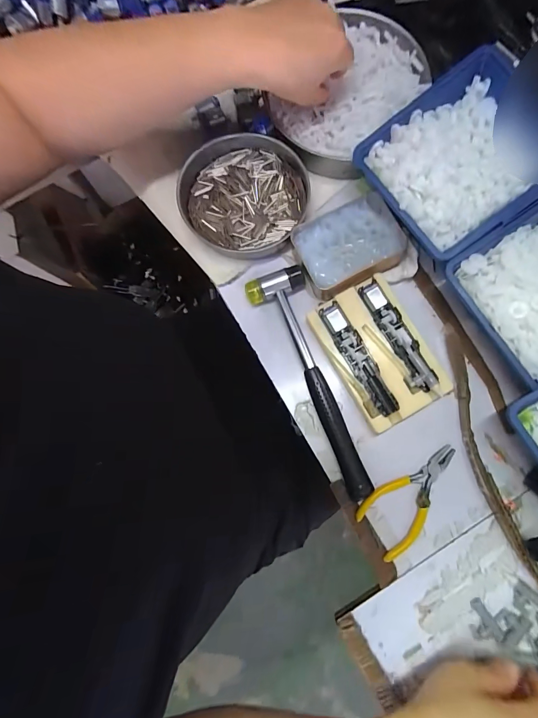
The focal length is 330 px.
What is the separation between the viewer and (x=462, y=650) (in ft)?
0.862

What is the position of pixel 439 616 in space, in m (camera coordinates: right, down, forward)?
(0.159, 0.237, 0.274)

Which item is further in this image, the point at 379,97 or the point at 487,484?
the point at 379,97

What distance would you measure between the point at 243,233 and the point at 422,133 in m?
0.196

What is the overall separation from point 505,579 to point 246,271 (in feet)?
1.300

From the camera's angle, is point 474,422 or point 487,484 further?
point 474,422

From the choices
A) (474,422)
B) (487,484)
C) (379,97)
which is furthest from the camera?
(379,97)

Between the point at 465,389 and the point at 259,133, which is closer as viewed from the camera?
the point at 465,389

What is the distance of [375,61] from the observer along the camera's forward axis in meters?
0.363

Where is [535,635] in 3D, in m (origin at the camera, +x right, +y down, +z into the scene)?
(0.243, 0.251, 0.256)

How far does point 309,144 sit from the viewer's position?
0.368m

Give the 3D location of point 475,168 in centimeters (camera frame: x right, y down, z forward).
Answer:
(20.6, -18.5, 30.8)

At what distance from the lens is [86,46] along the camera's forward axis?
28.8 cm

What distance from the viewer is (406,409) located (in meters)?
0.301

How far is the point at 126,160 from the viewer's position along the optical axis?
424 millimetres

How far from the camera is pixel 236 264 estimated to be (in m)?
0.371

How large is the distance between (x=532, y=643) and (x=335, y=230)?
1.420 feet

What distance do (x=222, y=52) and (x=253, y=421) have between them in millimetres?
377

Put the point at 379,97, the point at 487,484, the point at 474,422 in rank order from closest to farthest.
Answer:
the point at 487,484 → the point at 474,422 → the point at 379,97

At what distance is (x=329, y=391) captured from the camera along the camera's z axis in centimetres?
32.0

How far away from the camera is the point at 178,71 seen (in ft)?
0.983

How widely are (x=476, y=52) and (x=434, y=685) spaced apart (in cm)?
54.2
